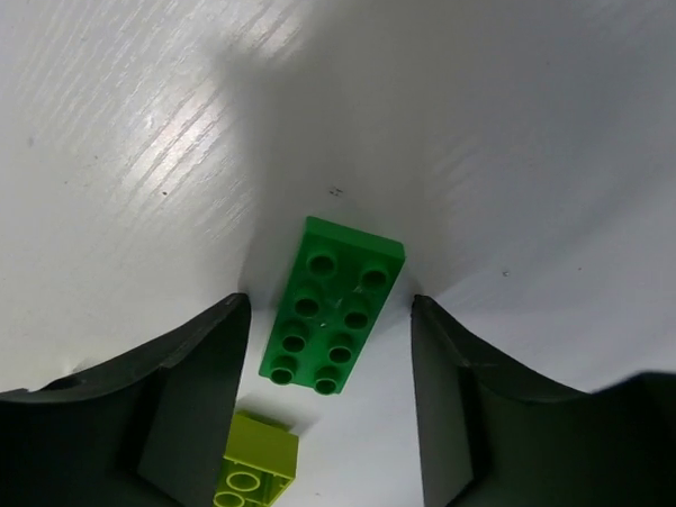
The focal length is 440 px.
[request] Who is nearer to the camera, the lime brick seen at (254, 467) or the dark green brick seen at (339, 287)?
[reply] the dark green brick
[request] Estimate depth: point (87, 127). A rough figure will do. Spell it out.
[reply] twelve centimetres
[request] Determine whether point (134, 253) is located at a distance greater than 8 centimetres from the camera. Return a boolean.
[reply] true
